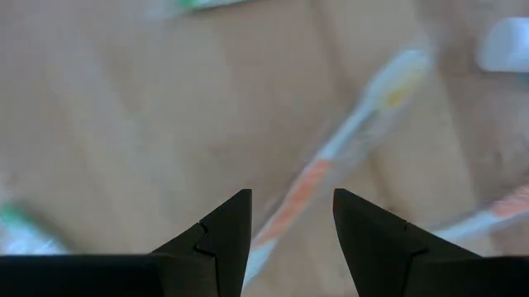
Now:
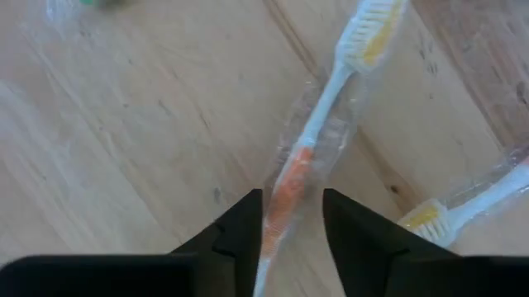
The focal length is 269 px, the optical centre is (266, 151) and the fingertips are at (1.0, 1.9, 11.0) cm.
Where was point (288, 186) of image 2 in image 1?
[302, 187]
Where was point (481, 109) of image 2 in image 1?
[467, 163]
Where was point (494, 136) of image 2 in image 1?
[473, 185]
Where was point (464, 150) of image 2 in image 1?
[449, 191]
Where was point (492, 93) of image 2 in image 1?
[476, 152]
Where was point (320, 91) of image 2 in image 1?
[347, 117]
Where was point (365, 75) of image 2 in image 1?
[385, 114]
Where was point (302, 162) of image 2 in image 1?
[319, 171]
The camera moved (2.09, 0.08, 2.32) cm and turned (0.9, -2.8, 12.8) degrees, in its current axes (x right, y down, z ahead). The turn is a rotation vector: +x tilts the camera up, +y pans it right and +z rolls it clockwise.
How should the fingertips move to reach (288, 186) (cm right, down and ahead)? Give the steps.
In image 1: (302, 187)
Lens distortion: small
Corrected for the turn = (302, 187) rotated by (-0.9, 2.8, -12.8) degrees = (323, 181)
Parallax in x = 323 - 288 = 35 px
Pixels from centre = 323 - 266 = 57 px
Depth = (focal length × move right - pixels from centre × move ahead) / parallax = (269 × 2.09 - 57 × 2.32) / 35 = (562.21 - 132.24) / 35 = 429.97 / 35 = 12.3 cm
Right of the camera = (x - centre x) × depth / focal length = (288 - 266) × 12.3 / 269 = 1.0 cm
Down from the camera = (y - centre y) × depth / focal length = (186 - 151) × 12.3 / 269 = 1.6 cm
From the fingertips = (right, down, depth) - fingertips = (1.0, 1.6, 12.3) - (1.0, 1.9, 11.0) = (0.0, -0.3, 1.3) cm
Between the fingers? maybe
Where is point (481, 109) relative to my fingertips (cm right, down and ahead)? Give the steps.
In image 1: (467, 163)
Lens distortion: small, but there's too little parallax to triangulate reliably
Depth by eye ≈ 10.6 cm
Right of the camera = (x - centre x) × depth / focal length = (481 - 266) × 10.6 / 269 = 8.5 cm
Down from the camera = (y - centre y) × depth / focal length = (109 - 151) × 10.6 / 269 = -1.7 cm
From the fingertips = (right, down, depth) - fingertips = (8.5, -1.7, 10.6) - (1.0, 1.9, 11.0) = (7.5, -3.6, -0.4) cm
Between the fingers? no
